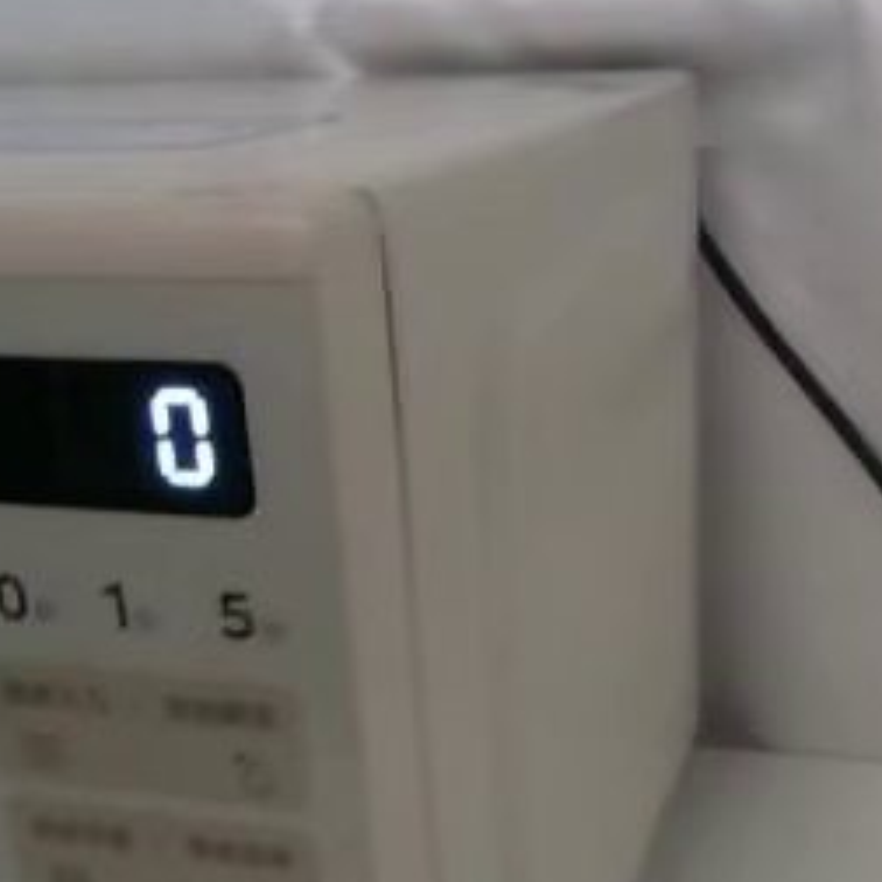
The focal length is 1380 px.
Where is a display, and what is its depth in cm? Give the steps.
Position in the image: (40, 428)
Opposite edges: (90, 505), (95, 361)
Apparent size = sqrt((95 - 90)^2 + (505 - 361)^2) = 144 px
Real size: about 2.2 cm
Depth = focal length * real size / apparent size = 1380 * 2.2 / 144 = 21.1 cm
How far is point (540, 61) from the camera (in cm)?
45.8
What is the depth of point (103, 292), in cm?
19.5
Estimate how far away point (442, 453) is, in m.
0.23
